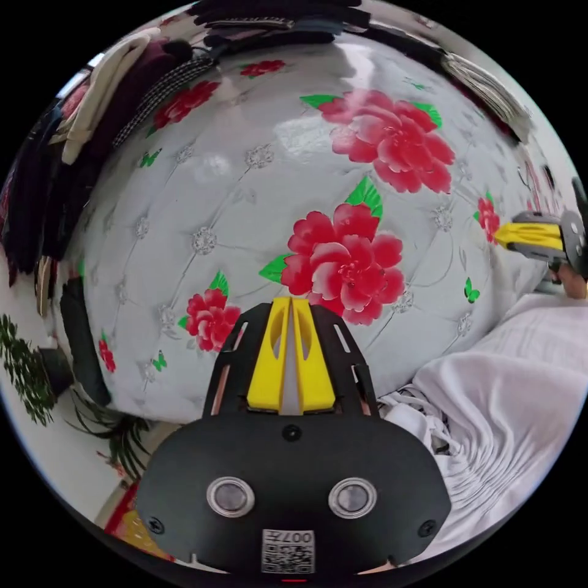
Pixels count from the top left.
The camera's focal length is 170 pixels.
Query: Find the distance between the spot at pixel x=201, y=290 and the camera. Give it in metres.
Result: 0.118 metres
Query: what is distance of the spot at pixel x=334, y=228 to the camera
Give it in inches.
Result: 4.3 inches
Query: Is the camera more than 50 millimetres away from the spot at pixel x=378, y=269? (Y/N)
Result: Y
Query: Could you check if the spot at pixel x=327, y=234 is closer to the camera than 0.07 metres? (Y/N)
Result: N
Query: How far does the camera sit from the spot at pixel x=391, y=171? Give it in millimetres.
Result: 101 millimetres
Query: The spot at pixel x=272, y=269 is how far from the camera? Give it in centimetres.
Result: 11.4 centimetres
